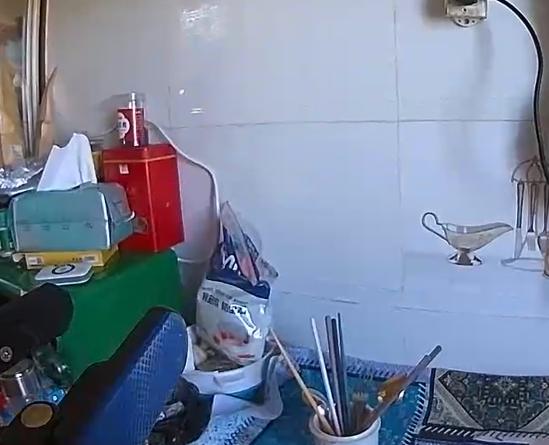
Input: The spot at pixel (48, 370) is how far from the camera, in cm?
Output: 69.2 cm
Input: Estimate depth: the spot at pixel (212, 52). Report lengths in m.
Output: 0.801 m
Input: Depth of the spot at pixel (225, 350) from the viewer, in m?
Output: 0.775 m
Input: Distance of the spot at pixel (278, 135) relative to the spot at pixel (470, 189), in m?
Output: 0.316 m
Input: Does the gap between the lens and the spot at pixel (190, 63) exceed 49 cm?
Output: yes
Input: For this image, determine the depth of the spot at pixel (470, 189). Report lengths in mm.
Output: 636 mm
